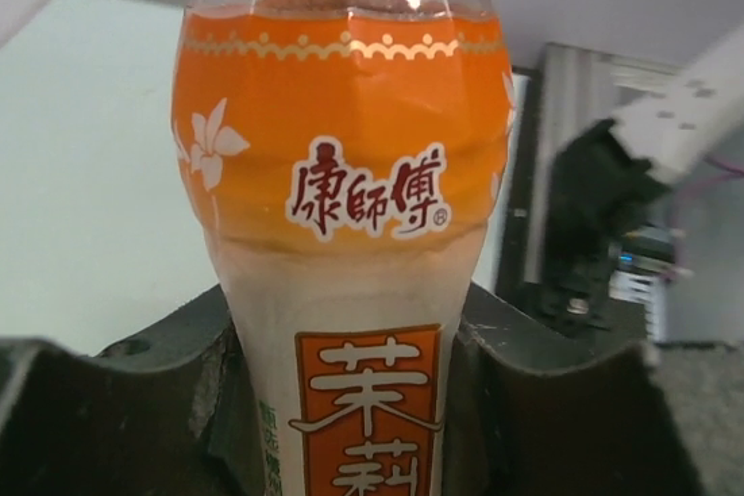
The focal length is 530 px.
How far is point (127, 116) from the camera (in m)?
0.658
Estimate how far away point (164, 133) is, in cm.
64.2
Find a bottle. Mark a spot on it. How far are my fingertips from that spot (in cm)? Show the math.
Where the fingertips would meet: pixel (349, 250), depth: about 14.9 cm
Bottle: pixel (343, 112), depth: about 7.0 cm
Ahead = object depth - fingertip depth = 7.0 - 14.9 = -7.9 cm
Right of the fingertips: about 0.0 cm
Down from the fingertips: about -2.8 cm
Straight-line distance = sqrt(ahead^2 + right^2 + down^2) = sqrt((-7.9)^2 + 0.0^2 + (-2.8)^2) = 8.4 cm
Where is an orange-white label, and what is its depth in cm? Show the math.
Pixel: (367, 426)
Edges: (301, 416), (435, 416)
Size in pixels = 435 - 301 = 134 px
True size: about 2.3 cm
Depth = focal length * true size / size in pixels = 530 * 2.3 / 134 = 9.1 cm
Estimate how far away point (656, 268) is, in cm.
53.0
